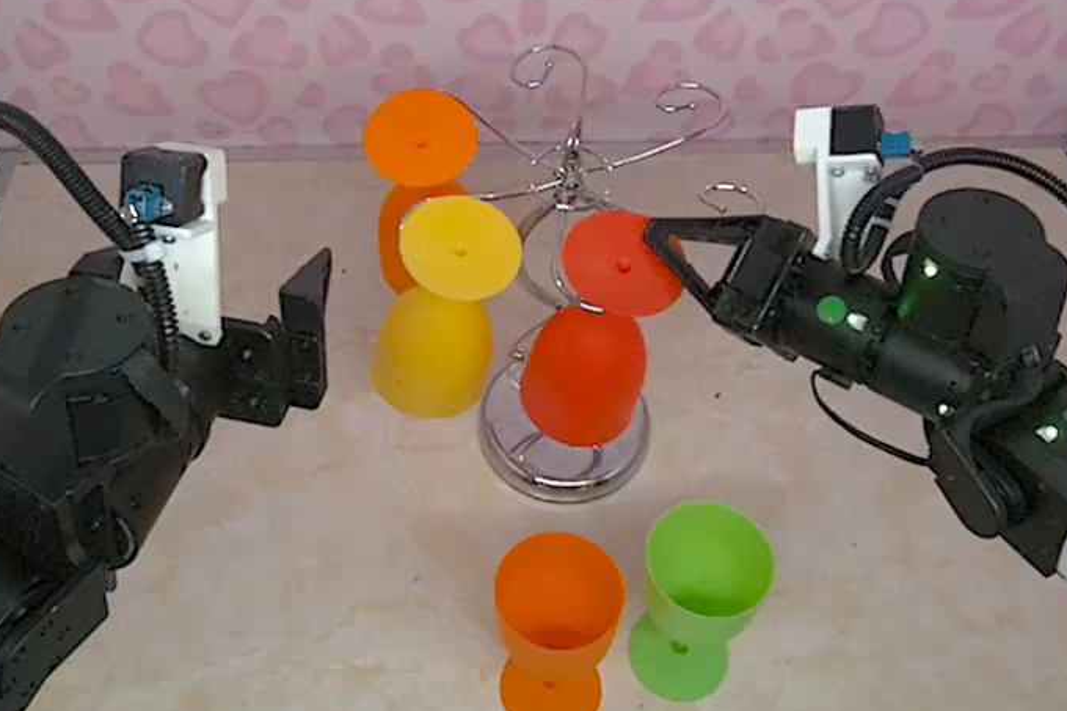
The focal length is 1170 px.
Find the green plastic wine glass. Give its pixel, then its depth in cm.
(710, 564), 82.4 cm
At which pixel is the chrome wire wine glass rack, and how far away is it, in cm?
(542, 190), 76.6 cm
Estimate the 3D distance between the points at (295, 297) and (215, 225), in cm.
5.3
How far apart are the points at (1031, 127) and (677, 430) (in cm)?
56.3
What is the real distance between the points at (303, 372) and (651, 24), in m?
0.678
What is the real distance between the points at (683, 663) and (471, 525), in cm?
19.8
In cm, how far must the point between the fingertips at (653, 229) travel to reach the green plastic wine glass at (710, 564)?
26.4
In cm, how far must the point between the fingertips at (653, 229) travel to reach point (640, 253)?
1.9
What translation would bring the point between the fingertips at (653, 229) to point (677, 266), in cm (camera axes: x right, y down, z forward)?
1.0, 2.2, -2.3
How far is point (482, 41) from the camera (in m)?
1.163
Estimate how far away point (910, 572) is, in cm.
93.8
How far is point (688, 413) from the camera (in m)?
1.029
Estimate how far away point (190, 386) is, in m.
0.538
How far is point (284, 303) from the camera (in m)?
0.571
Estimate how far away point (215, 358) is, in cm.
55.4
